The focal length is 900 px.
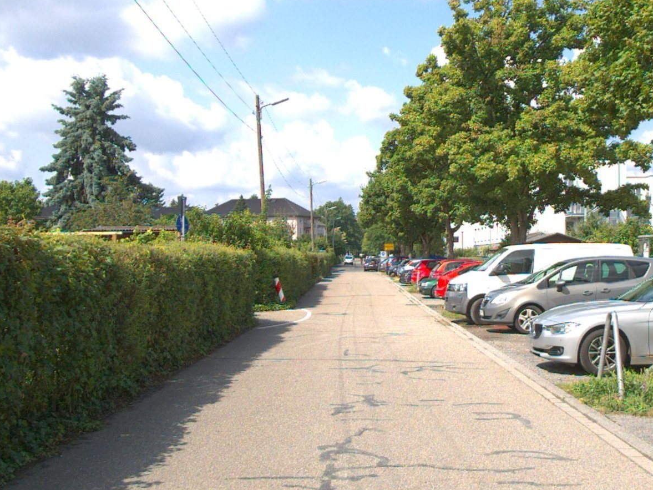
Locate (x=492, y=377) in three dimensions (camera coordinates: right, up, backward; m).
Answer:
(2.21, -1.68, -11.83)

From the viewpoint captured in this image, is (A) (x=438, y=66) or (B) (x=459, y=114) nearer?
(B) (x=459, y=114)

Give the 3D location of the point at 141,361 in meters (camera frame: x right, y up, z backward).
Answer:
(-2.07, -1.25, -10.21)

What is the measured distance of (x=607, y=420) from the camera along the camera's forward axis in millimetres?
8486

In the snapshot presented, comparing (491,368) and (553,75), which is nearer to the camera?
(491,368)

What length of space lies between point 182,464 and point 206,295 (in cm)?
805

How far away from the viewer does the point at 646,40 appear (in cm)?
931

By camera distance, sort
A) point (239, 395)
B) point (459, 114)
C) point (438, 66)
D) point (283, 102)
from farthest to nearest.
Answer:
point (283, 102) → point (438, 66) → point (459, 114) → point (239, 395)

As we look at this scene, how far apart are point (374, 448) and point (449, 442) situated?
0.69m

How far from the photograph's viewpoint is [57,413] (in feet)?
26.3

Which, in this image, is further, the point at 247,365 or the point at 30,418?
the point at 247,365

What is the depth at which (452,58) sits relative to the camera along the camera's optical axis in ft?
75.7

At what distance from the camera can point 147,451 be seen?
23.8ft

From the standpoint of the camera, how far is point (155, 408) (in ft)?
30.6

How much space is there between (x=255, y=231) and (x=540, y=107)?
10.8 m

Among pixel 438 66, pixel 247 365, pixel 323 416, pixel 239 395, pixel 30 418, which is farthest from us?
pixel 438 66

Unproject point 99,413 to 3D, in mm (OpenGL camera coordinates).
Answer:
(-2184, -1544, -8774)

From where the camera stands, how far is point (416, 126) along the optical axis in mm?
23853

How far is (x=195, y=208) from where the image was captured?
1069 inches

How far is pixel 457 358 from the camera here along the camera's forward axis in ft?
46.3

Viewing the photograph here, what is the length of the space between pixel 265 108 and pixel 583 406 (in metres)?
27.0

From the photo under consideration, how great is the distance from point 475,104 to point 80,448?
17.7 metres

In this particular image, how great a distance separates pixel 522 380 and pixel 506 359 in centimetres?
259
